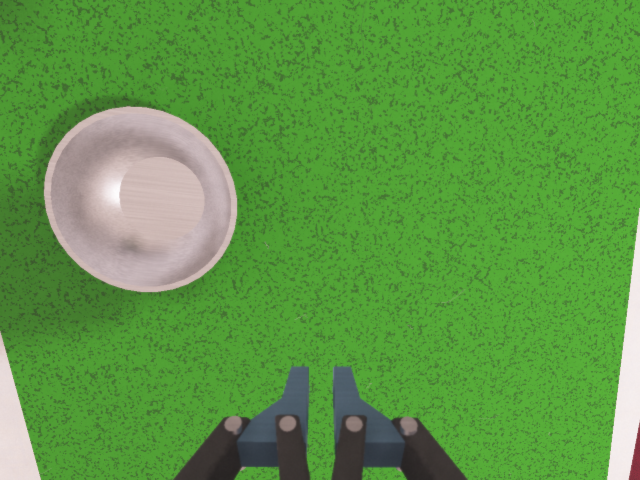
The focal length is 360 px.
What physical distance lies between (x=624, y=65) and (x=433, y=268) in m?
0.17

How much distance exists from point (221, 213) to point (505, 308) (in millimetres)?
196

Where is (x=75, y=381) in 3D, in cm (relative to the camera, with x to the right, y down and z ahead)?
(-15.5, 9.0, 22.7)

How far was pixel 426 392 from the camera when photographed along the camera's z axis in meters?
0.25

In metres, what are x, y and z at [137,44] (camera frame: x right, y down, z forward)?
(-0.098, -0.105, 0.192)

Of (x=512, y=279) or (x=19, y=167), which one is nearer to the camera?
(x=19, y=167)

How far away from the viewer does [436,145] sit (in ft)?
0.71

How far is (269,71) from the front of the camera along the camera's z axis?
200mm

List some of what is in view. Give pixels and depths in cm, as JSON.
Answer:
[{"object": "bowl", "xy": [140, 199], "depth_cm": 20.4}]

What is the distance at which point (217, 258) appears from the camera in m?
0.19

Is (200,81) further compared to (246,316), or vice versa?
(246,316)

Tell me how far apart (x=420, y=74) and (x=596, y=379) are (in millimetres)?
250

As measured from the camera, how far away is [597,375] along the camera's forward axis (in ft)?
0.85

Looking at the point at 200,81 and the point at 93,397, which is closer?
the point at 200,81

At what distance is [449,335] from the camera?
0.24 meters

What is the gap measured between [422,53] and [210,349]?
0.726 ft

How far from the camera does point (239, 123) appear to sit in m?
0.20

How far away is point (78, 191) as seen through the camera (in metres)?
0.19
